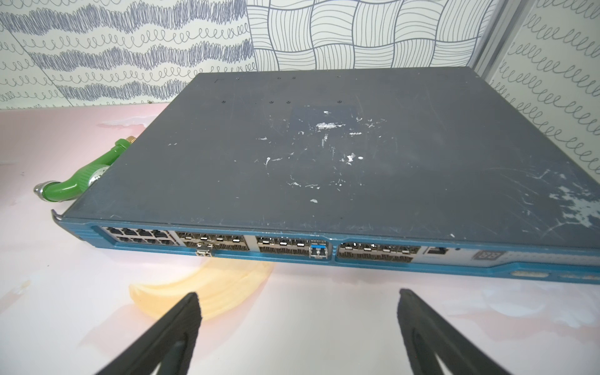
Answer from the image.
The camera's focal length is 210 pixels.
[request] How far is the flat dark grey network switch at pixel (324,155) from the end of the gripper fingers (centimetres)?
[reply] about 14.4 centimetres
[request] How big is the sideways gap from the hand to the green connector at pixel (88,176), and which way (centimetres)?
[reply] 23.4 centimetres left
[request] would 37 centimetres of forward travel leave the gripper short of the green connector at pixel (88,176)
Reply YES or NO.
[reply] NO
